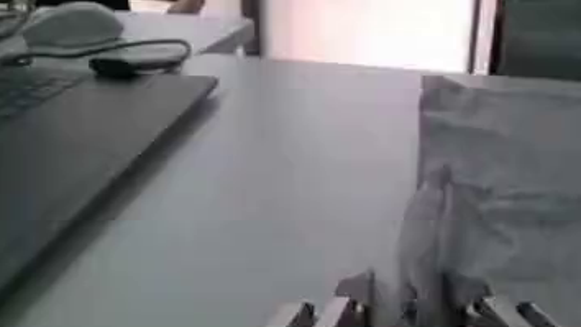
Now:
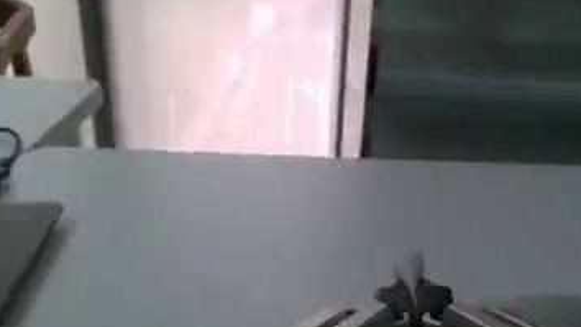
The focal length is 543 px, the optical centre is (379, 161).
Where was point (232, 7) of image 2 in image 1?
out of view
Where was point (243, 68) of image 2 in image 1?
[379, 41]
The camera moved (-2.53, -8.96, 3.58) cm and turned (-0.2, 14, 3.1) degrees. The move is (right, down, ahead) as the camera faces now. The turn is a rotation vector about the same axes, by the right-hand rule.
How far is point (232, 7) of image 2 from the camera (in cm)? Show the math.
In image 1: out of view, so can't triangulate
Depth ≈ 151.7 cm
